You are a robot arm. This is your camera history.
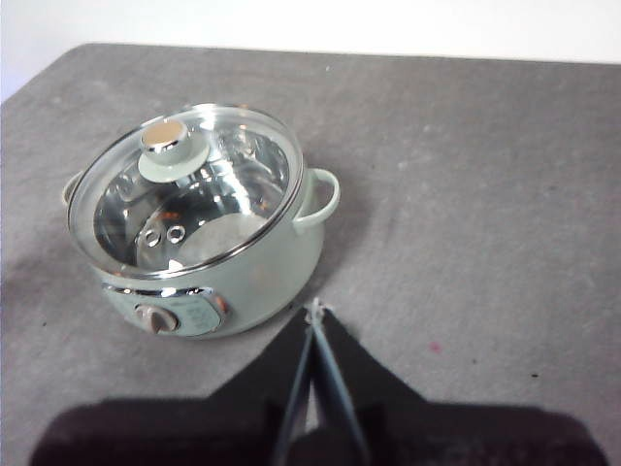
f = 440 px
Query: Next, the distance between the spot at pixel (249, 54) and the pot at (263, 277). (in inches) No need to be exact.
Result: I'd say 23 inches.
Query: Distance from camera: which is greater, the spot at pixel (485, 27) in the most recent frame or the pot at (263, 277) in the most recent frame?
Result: The more distant is the spot at pixel (485, 27) in the most recent frame.
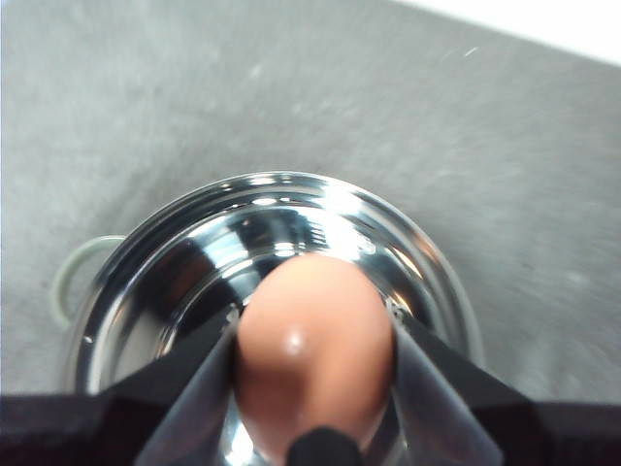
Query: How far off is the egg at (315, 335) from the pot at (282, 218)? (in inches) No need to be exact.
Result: The distance is about 8 inches.
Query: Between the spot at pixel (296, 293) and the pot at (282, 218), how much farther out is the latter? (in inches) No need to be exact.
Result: The pot at (282, 218) is farther by 7 inches.
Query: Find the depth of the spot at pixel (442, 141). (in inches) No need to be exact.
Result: Looks like 18 inches.
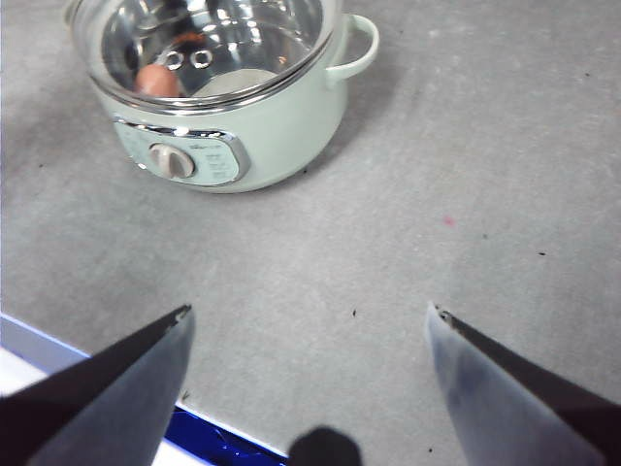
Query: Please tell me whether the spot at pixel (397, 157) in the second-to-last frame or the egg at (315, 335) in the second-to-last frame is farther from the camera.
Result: It would be the spot at pixel (397, 157) in the second-to-last frame.
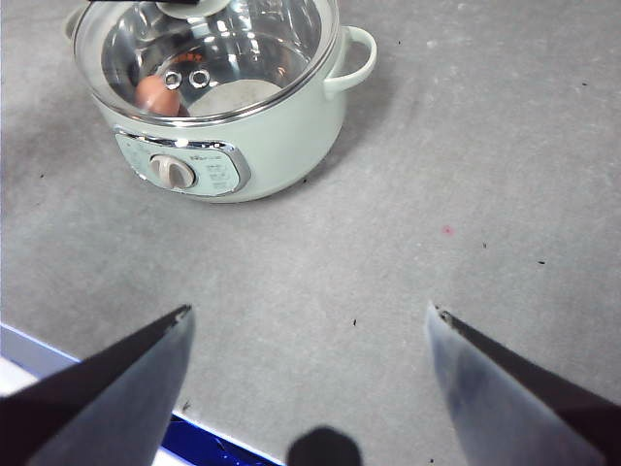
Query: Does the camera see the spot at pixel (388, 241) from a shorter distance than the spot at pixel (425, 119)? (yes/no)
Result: yes
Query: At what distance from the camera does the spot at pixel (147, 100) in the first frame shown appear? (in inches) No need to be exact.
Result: The depth is 32 inches.
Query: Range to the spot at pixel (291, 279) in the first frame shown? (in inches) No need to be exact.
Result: 17 inches or so.
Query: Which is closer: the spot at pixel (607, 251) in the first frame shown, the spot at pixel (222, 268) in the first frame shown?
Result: Closer: the spot at pixel (222, 268) in the first frame shown
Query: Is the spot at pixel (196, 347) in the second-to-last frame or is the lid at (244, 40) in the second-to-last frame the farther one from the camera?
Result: The lid at (244, 40) in the second-to-last frame.
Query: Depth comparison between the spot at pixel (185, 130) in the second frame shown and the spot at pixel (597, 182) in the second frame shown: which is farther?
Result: The spot at pixel (185, 130) in the second frame shown sits farther back.
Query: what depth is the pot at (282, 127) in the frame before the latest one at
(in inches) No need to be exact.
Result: 15 inches, roughly.
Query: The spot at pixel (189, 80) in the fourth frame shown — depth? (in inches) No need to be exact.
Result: Roughly 19 inches from the viewpoint.
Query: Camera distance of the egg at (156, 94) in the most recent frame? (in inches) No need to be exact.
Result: I'd estimate 17 inches.
